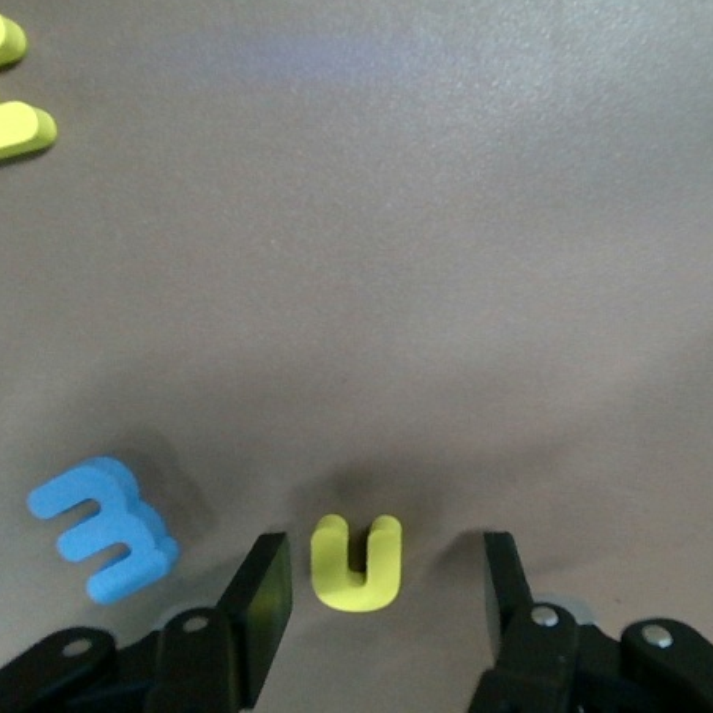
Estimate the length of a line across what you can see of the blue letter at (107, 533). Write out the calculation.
Real size ≈ 3.7 cm
Edges: (67, 471), (143, 587)
Size in pixels = √((143 − 67)² + (587 − 471)²) = 139 px
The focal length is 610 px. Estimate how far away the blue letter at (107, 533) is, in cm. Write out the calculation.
Distance = focal length × real size / size in pixels = 610 × 3.7 / 139 = 16.2 cm
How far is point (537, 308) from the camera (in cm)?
15.5
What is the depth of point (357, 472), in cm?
16.3
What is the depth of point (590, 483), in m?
0.16
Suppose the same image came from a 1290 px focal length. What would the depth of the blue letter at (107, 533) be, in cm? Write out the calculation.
Distance = focal length × real size / size in pixels = 1290 × 3.7 / 139 = 34.3 cm
